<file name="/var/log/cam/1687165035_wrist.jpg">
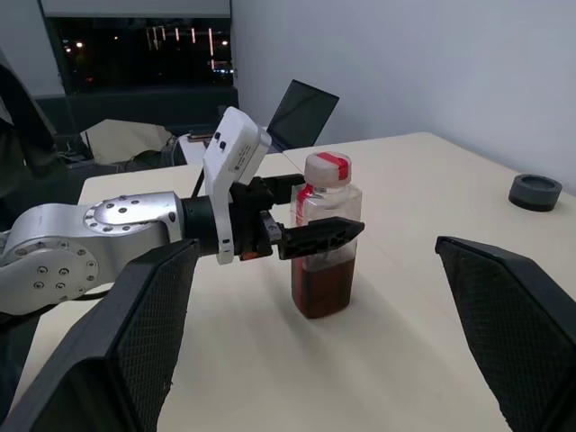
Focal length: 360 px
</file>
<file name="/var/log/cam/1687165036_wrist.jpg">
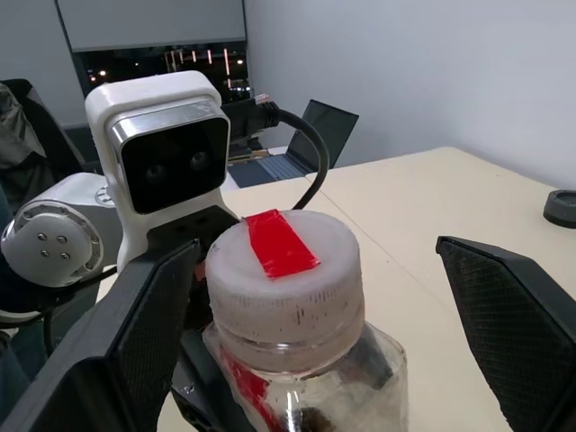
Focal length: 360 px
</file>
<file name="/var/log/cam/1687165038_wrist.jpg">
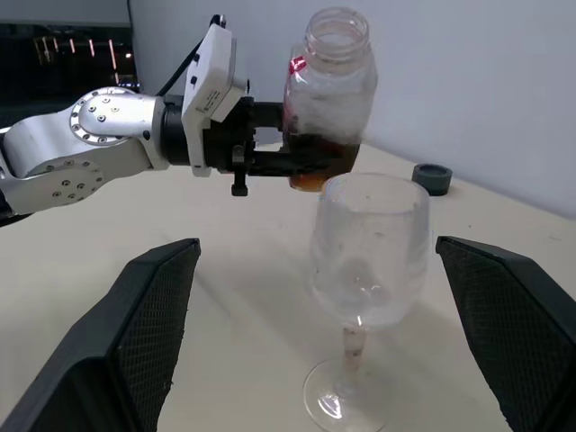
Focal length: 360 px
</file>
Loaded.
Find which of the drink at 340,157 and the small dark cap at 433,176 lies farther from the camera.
the small dark cap
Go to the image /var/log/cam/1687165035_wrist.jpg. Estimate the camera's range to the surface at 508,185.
roughly 577 millimetres
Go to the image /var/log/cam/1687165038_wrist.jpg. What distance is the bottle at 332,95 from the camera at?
roughly 226 millimetres
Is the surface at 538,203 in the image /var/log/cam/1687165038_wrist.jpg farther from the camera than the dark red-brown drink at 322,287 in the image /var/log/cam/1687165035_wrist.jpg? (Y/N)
Y
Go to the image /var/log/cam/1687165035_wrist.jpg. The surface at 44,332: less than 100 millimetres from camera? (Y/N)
N
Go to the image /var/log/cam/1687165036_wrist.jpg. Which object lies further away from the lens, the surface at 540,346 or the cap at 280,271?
the cap at 280,271
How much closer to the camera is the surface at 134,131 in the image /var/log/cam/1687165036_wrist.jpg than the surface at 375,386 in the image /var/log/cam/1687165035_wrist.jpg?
168 millimetres
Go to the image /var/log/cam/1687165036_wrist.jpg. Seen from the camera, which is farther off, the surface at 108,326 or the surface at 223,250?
the surface at 223,250
